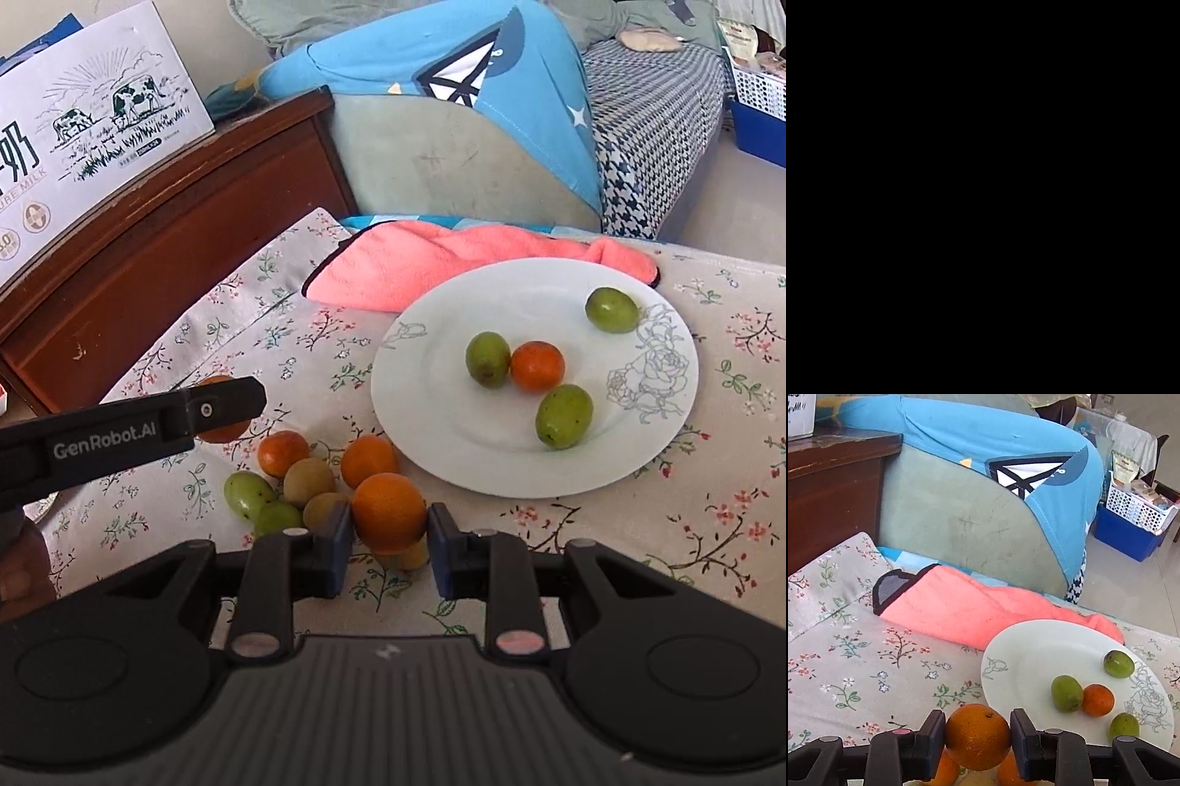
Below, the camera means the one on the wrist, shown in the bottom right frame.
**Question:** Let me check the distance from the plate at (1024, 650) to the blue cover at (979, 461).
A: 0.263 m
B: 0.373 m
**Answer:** A

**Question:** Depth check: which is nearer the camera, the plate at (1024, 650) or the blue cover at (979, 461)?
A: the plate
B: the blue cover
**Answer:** A

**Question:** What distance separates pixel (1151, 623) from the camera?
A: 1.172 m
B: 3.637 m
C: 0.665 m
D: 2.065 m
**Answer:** A

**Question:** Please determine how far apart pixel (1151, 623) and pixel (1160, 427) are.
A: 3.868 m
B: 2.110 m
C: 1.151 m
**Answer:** A

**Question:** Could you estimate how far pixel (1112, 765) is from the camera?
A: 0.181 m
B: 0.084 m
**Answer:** B

